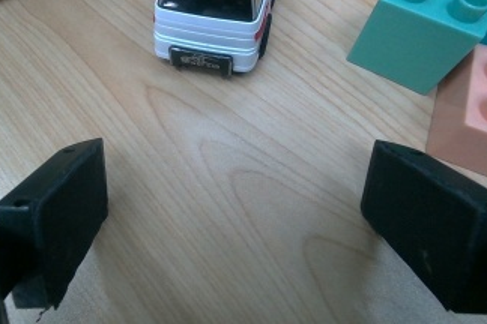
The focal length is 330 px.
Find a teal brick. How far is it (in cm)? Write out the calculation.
Pixel: (424, 27)
Edges: (376, 6), (468, 52)
Span in pixels = sqrt((468 - 376)^2 + (52 - 6)^2) = 103 px
Actual span: about 3.1 cm
Depth = focal length * actual span / span in pixels = 330 * 3.1 / 103 = 9.9 cm
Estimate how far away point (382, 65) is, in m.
0.12
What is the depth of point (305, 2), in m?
0.14
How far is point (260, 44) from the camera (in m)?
0.12
